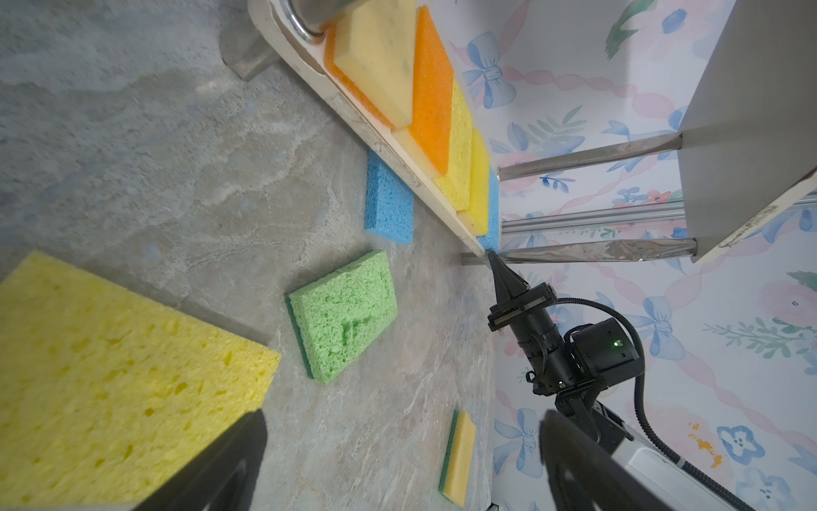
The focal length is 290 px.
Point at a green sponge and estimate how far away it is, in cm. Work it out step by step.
Pixel: (344, 307)
Edge pixels: (328, 274), (365, 347)
Span in the image = sqrt((365 - 328)^2 + (347 - 274)^2) = 82 px
Physical span ≈ 7.3 cm
Distance from the camera = focal length * physical span / span in the image = 290 * 7.3 / 82 = 25.8 cm
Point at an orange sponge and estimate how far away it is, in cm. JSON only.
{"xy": [424, 139], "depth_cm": 23.4}
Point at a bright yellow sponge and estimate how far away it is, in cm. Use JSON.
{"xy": [126, 382], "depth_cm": 12.5}
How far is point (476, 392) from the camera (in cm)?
60.3
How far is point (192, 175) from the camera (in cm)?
16.5
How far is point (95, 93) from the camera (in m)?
0.132
